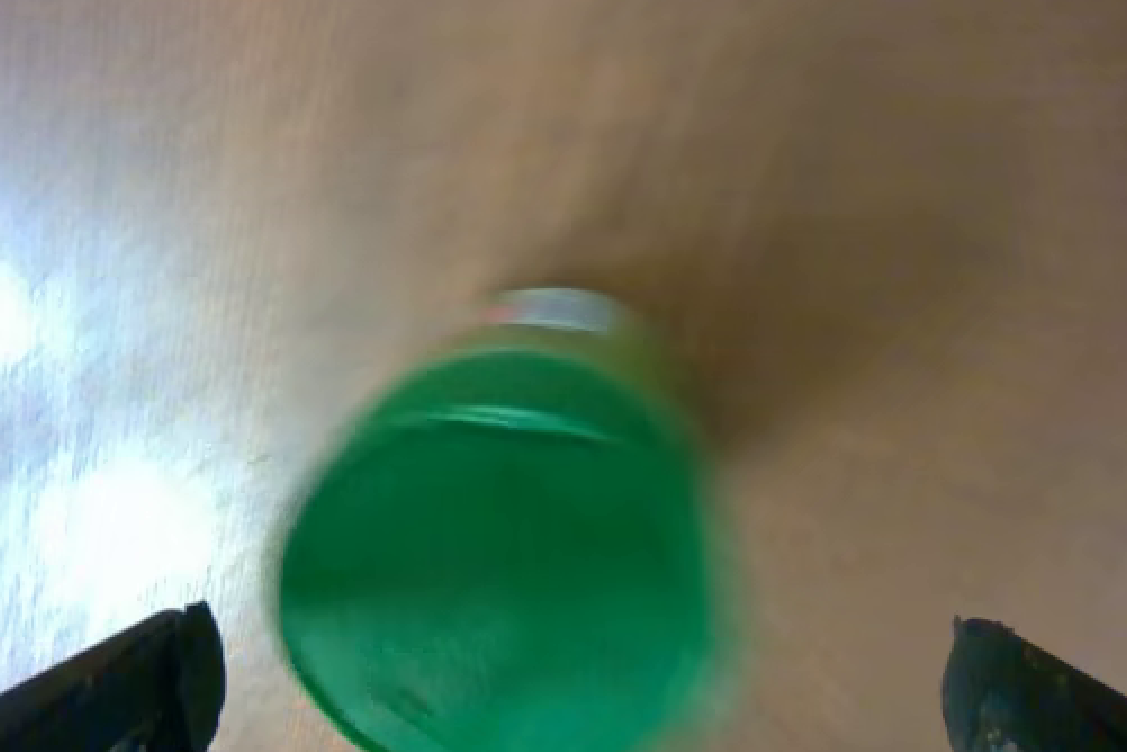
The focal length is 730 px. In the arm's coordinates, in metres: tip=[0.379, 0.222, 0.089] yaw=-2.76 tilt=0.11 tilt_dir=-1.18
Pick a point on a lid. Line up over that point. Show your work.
Lid: at (493, 564)
Spot straight below the gripper: (564, 625)
Offset right in the picture ≈ -0.010 m
Offset up in the picture ≈ 0.009 m
Picture right, in the arm's axes = (cos(yaw), sin(yaw)) = (cos(-2.76), sin(-2.76)) = (-0.928, -0.372)
Picture up, in the arm's axes = (-sin(yaw), cos(yaw)) = (0.372, -0.928)
Move = offset right × picture right + offset up × picture up = -0.010 × (-0.928, -0.372) + 0.009 × (0.372, -0.928) = (0.013, -0.005) m
New position = tip + move = (0.379, 0.222) + (0.013, -0.005) = (0.392, 0.217) m
Distance to move = √(0.013² + (-0.005)²) = 0.014 m
Lined up already (within 0.02 m)? 0.014 < 0.02, so yes
